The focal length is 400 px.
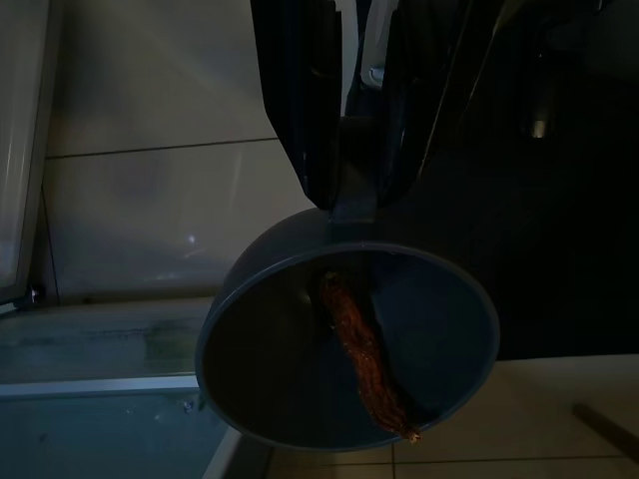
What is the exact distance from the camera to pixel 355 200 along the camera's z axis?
95 mm

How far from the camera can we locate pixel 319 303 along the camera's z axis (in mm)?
189

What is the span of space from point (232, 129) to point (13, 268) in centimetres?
42.6

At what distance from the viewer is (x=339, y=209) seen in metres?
0.097

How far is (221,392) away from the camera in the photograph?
137mm

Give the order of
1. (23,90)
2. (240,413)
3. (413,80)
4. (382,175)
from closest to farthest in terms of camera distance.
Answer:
(413,80) → (382,175) → (240,413) → (23,90)

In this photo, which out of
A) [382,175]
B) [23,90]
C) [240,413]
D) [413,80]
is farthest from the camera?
[23,90]

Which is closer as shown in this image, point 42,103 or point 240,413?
point 240,413

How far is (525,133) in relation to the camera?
0.609 m

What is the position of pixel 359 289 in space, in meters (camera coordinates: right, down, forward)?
(0.018, 0.020, 0.180)

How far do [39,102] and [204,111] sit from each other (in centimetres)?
25.8

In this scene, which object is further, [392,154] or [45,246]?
[45,246]

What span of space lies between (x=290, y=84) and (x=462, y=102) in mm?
32

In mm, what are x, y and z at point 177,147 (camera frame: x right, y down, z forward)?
(-236, -164, 651)

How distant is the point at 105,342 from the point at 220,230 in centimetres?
24.2

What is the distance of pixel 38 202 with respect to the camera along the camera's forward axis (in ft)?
2.177

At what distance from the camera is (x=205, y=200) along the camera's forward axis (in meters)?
0.661

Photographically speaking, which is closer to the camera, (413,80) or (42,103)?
(413,80)

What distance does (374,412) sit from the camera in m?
0.153

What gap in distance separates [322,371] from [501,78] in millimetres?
582

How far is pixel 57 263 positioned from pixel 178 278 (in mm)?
214

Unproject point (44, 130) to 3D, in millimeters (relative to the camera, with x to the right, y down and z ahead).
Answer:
(-447, -189, 636)

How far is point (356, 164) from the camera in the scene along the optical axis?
3.63 inches
